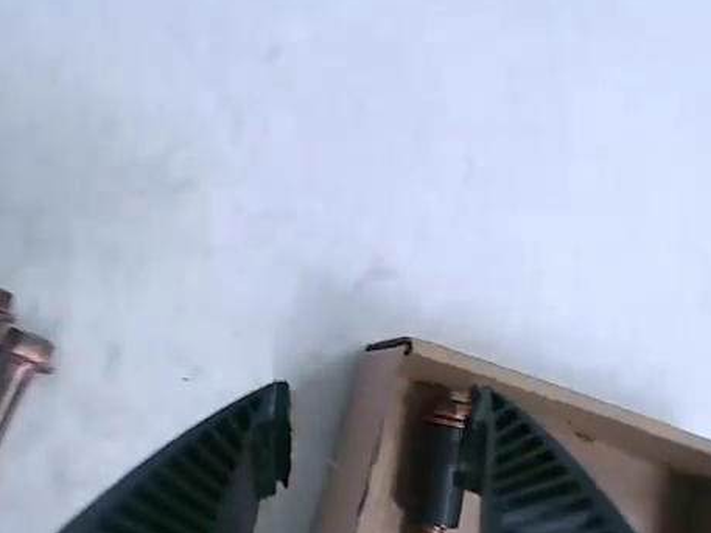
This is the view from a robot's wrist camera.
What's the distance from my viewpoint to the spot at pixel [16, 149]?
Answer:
Approx. 23.3 cm
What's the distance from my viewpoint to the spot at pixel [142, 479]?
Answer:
Approx. 10.0 cm
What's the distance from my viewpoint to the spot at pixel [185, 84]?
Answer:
Approx. 25.0 cm
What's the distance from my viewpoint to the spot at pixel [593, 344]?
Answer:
Approx. 28.2 cm
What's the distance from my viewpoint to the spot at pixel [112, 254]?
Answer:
Approx. 23.8 cm
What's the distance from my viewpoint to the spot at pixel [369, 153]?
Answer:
Approx. 26.6 cm
